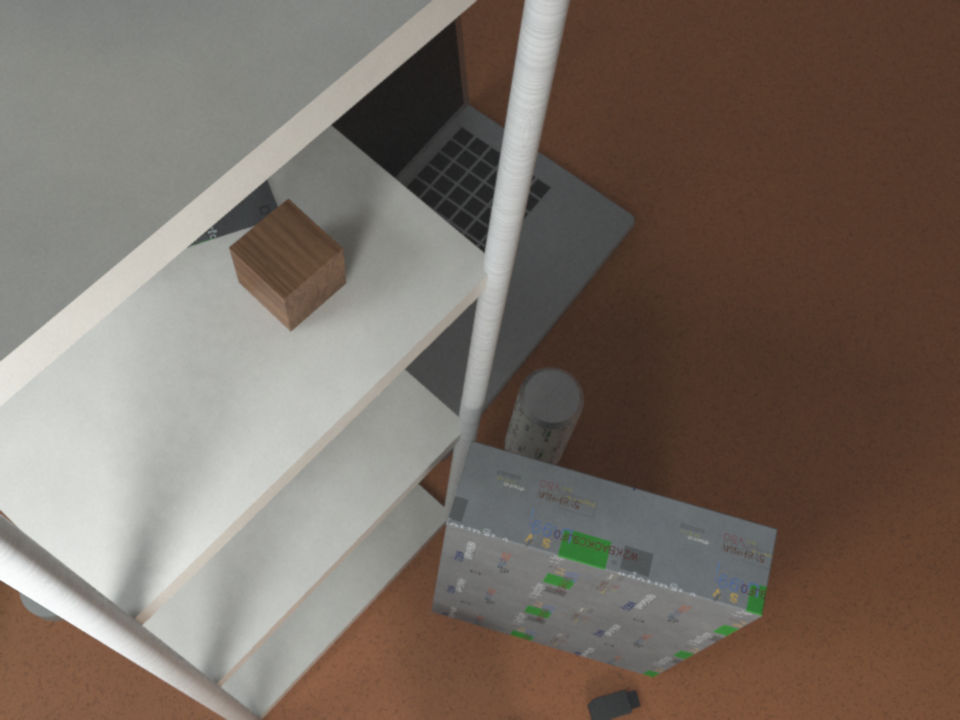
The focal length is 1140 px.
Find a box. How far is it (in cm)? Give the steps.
Pixel: (596, 564)
Edge pixels: (446, 525), (760, 616)
Size in the image = √((760 − 446)² + (616 − 525)²) = 327 px
Real size ≈ 19.6 cm
Depth = focal length × real size / size in the image = 1140 × 19.6 / 327 = 68.3 cm
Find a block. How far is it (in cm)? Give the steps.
Pixel: (289, 264)
Edge pixels: (253, 227), (326, 300)
Size in the image = √((326 − 253)² + (300 − 227)²) = 103 px
Real size ≈ 4.8 cm
Depth = focal length × real size / size in the image = 1140 × 4.8 / 103 = 53.1 cm
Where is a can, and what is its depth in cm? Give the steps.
Pixel: (545, 415)
Edge pixels: (515, 404), (576, 422)
Size in the image = √((576 − 515)² + (422 − 404)²) = 64 px
Real size ≈ 5.1 cm
Depth = focal length × real size / size in the image = 1140 × 5.1 / 64 = 90.8 cm
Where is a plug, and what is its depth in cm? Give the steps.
Pixel: (613, 705)
Edge pixels: (589, 712), (638, 698)
Size in the image = √((638 − 589)² + (712 − 698)²) = 51 px
Real size ≈ 4.4 cm
Depth = focal length × real size / size in the image = 1140 × 4.4 / 51 = 98.4 cm
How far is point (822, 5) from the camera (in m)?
1.256
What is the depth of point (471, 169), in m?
1.132
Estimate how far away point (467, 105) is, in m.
1.160
